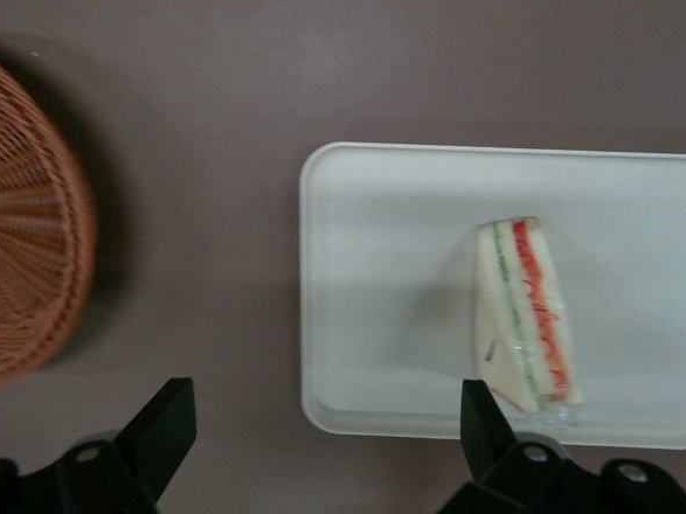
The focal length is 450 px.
(1) How far do the arm's fingertips sit from the round reddish-brown wicker basket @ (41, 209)?
Solution: Estimated at 335 mm.
